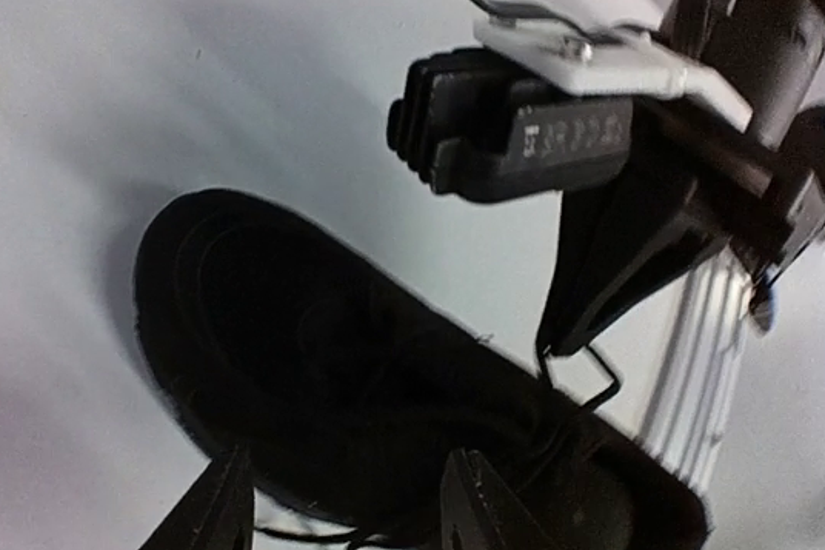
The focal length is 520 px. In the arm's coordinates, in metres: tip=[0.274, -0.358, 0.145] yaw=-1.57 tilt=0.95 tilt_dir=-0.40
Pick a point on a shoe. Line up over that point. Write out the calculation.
Shoe: pixel (287, 353)
Going straight down, the gripper lands at: (205, 436)
Offset right in the image: about 0.011 m
Offset up in the image: about 0.032 m
Image right, in the arm's axes = (cos(yaw), sin(yaw)) = (cos(-1.57), sin(-1.57)) = (0.001, -1.000)
Image up, in the arm's axes = (-sin(yaw), cos(yaw)) = (1.000, 0.001)
Move = offset right * image right + offset up * image up = 0.011 * (0.001, -1.000) + 0.032 * (1.000, 0.001) = (0.032, -0.011) m
Goal = tip + move = (0.274, -0.358) + (0.032, -0.011) = (0.306, -0.369) m
Length of the move = sqrt(0.032^2 + (-0.011)^2) = 0.034 m
Lined up before moving (within 0.02 m)? 0.034 >= 0.02, so no
